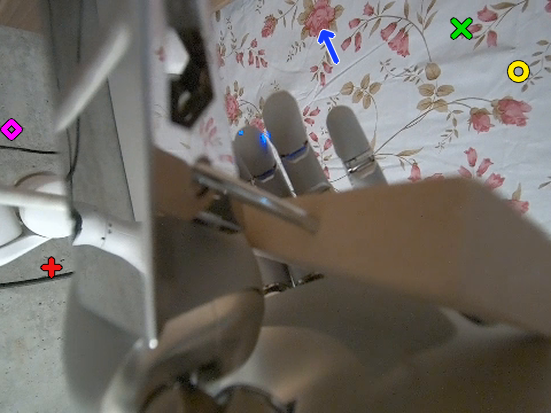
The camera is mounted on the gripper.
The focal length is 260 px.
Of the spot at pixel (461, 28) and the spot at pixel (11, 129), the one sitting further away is the spot at pixel (11, 129).
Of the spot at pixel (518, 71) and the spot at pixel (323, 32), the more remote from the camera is the spot at pixel (323, 32).
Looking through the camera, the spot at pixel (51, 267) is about 669 millimeters away.
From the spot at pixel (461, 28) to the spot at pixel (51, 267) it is 1010 millimeters.
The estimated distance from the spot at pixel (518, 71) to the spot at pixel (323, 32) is 300 millimeters.
